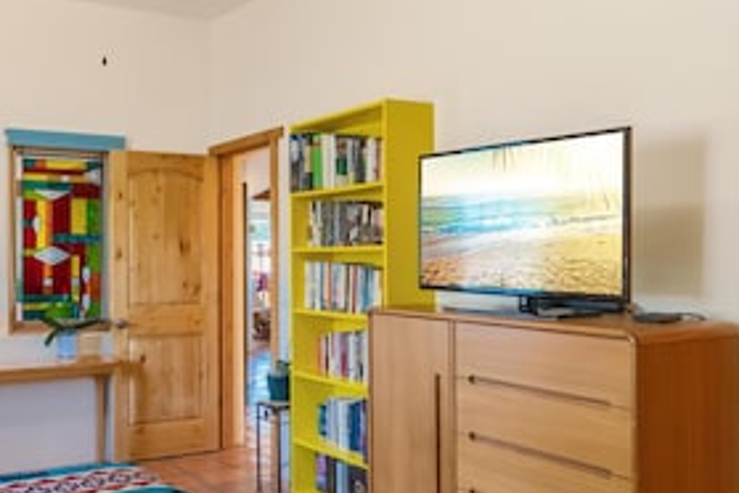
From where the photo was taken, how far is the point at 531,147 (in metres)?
2.77

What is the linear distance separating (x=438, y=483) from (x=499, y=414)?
16.8 inches

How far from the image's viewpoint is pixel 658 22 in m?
2.80

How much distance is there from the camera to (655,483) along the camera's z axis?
2348 mm

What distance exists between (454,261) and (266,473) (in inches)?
89.7

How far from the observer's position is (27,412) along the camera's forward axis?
4416 millimetres

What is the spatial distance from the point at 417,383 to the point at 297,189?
131 cm

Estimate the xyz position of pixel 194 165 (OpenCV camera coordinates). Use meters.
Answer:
(-1.15, -0.52, 5.05)

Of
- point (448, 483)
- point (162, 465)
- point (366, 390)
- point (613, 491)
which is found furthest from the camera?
point (162, 465)

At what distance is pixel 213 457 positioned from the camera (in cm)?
498

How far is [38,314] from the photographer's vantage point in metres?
4.52

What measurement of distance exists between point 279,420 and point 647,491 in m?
2.33

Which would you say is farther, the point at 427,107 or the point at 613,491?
the point at 427,107

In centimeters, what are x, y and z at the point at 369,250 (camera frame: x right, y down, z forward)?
(-2, 2, 361)

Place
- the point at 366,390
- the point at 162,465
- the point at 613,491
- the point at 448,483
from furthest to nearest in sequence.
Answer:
1. the point at 162,465
2. the point at 366,390
3. the point at 448,483
4. the point at 613,491

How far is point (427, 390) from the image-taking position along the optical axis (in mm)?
2951

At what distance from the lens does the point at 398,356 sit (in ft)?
10.1

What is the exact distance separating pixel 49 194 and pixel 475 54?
2.68 meters

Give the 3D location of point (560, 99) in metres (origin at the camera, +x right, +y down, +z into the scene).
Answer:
(0.67, -0.54, 3.09)

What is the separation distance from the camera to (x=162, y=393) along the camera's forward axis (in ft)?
16.1

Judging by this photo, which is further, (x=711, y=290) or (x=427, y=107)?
(x=427, y=107)

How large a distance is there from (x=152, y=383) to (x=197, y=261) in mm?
822

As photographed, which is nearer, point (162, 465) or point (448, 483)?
point (448, 483)
